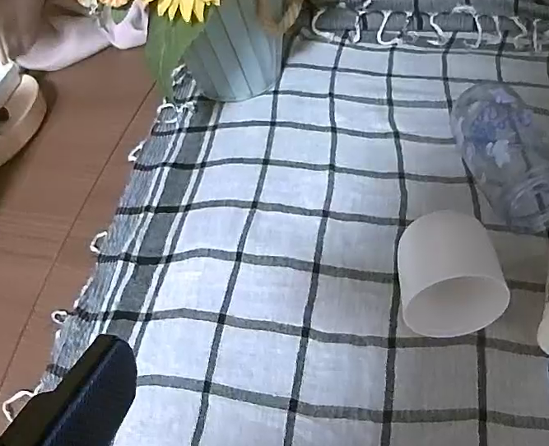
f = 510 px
Distance from camera to the surface at (104, 383): does it exceed 80 mm? (Y/N) -> Y
Distance from camera to the surface at (344, 164): does it exceed 700 mm? (Y/N) -> N
Distance from camera to the surface at (223, 373): does it exceed 200 mm? (Y/N) -> Y
Distance from camera to the surface at (189, 127): does it exceed 920 mm? (Y/N) -> N
Distance from camera to the surface at (347, 147): does it exceed 200 mm? (Y/N) -> Y
Distance from camera to the surface at (9, 208): does it exceed 200 mm? (Y/N) -> Y
What's the z-distance of the surface at (20, 91) from the camera? -> 576 mm
Roughly how far is the surface at (223, 373) from the surface at (104, 383) in the actual scene? -> 246 mm
